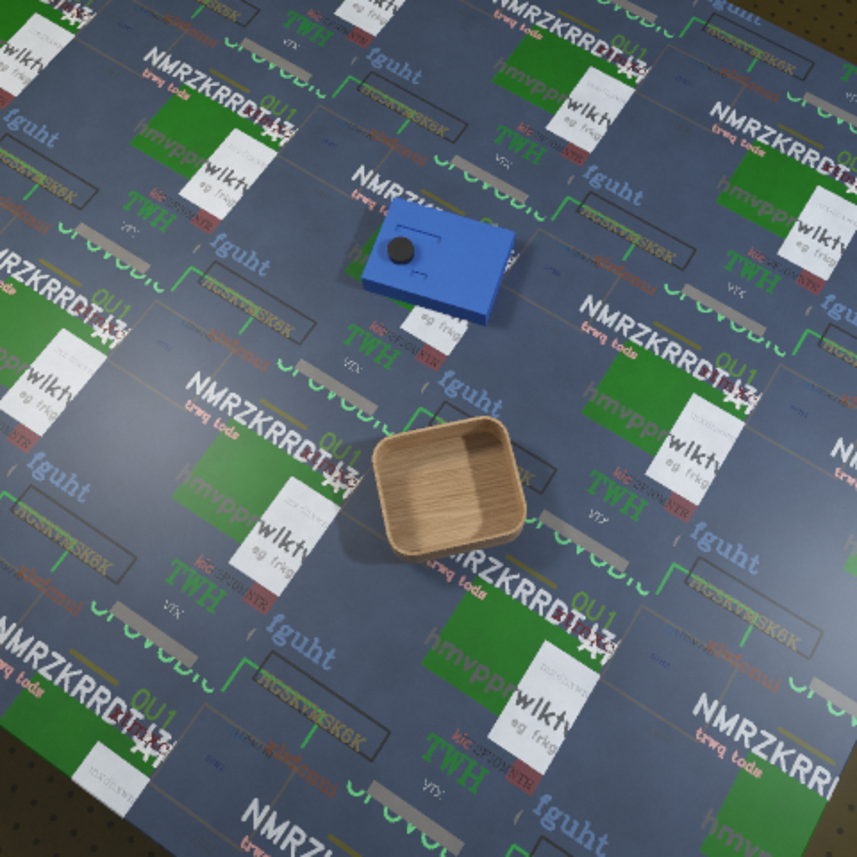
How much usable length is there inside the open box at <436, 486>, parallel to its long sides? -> approximately 5.1 in
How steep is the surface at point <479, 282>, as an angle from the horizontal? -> approximately 0 deg
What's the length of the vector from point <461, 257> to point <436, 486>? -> approximately 9.7 in
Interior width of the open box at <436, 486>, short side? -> approximately 4.5 in
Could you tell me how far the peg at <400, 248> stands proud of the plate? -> approximately 0.4 in
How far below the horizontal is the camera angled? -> approximately 72 deg
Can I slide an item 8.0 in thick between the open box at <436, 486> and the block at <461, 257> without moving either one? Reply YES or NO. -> NO
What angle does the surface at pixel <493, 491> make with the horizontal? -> approximately 0 deg
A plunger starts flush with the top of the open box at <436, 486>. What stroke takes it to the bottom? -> approximately 1.7 in
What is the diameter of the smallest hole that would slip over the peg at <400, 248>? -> approximately 1.1 in
